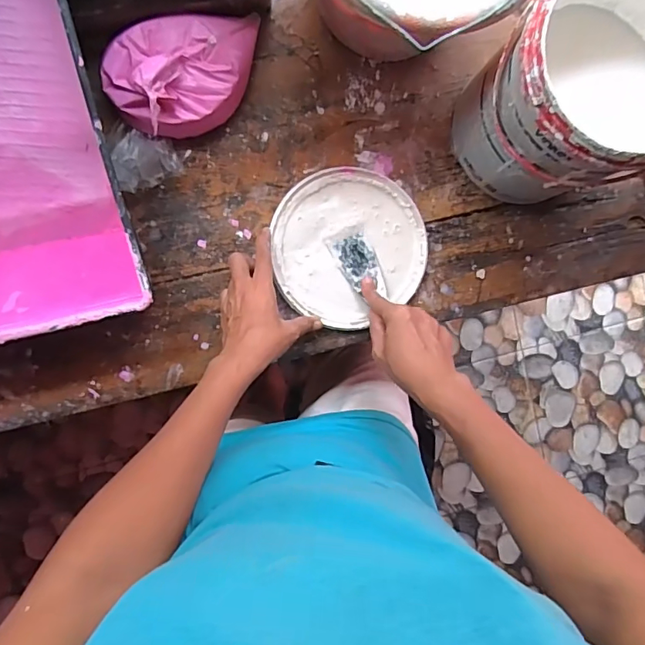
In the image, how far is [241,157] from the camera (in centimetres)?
55.0

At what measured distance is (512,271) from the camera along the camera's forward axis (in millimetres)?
594

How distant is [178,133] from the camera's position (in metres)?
0.513

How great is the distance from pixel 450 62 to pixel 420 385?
14.87 inches

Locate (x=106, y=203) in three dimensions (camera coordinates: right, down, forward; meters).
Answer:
(-0.220, -0.121, 0.501)

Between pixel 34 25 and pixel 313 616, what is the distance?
0.538m

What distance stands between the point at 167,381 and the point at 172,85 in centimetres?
31.4

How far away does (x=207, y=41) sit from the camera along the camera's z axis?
50.4 centimetres

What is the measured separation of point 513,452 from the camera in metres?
0.400

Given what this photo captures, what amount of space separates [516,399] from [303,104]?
1109mm

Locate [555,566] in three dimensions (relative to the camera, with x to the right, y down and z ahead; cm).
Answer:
(16.4, 17.3, 34.8)

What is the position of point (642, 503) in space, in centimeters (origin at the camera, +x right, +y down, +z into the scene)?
(94.6, 53.5, 145.6)

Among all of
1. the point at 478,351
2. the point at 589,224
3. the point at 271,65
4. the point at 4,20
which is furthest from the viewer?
the point at 478,351

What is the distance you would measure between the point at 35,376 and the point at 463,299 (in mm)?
492

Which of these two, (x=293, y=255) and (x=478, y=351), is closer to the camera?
(x=293, y=255)

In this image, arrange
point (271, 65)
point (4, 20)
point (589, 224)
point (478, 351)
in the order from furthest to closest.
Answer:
point (478, 351) > point (589, 224) > point (271, 65) > point (4, 20)

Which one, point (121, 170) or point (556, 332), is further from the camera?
point (556, 332)

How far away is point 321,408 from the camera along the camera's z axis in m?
0.617

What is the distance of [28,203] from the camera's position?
487 mm

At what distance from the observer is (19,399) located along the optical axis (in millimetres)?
538

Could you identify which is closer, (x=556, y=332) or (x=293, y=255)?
(x=293, y=255)

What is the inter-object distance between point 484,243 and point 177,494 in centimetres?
43.5

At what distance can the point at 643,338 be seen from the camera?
4.680 feet
